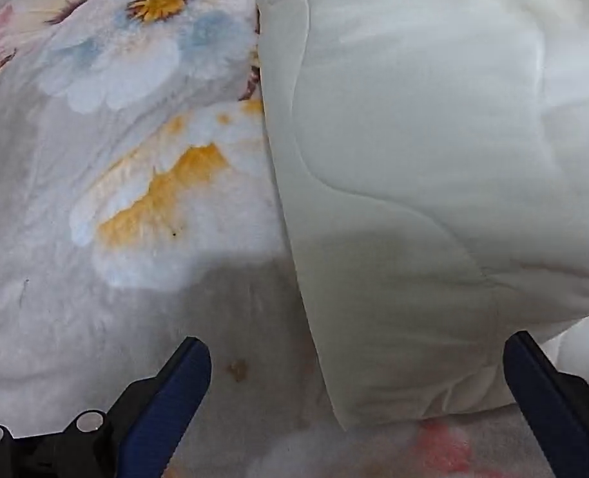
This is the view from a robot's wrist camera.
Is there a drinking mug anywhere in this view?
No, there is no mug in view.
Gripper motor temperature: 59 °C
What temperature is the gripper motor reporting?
59 °C
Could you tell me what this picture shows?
A gripper with two dark fingers is held over a pale, wavy-stitched quilted fabric lying on a soft greyish blanket with a flower pattern.
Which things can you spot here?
I can spot a pale quilted piece of fabric, a soft floral blanket and the two dark gripper fingers.
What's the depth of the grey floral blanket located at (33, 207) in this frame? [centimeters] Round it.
25 centimetres
